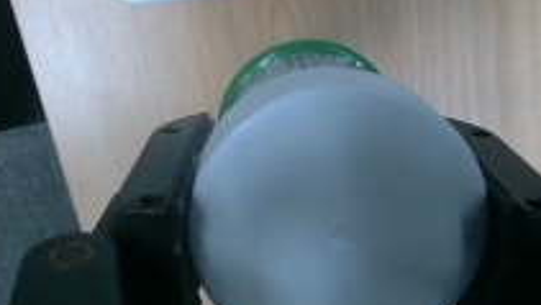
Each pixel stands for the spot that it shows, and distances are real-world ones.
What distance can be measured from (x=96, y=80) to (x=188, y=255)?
0.215 m

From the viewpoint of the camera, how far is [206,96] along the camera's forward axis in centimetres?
28.6

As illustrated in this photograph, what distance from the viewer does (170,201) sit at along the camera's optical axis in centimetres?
7.7

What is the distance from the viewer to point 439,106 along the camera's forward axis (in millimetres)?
305

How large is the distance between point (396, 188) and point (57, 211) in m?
0.921

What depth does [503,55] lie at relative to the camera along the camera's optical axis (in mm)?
299

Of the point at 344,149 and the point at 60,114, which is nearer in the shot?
the point at 344,149

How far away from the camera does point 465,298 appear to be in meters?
0.088

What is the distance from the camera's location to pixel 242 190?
0.078 m

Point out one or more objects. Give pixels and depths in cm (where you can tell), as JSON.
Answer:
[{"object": "green cap", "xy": [298, 62]}, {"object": "small white bottle", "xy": [337, 214], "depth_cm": 7.8}]

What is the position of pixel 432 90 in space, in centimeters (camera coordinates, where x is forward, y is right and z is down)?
(30.1, 8.7, -3.3)

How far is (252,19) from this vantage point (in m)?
0.276

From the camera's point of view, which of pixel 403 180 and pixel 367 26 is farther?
pixel 367 26

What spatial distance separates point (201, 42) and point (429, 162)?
0.706ft

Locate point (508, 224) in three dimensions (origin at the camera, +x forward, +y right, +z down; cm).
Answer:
(7.5, 3.2, 1.0)

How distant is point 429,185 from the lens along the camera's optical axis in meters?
0.078

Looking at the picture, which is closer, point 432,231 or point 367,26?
point 432,231

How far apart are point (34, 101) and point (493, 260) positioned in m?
0.318
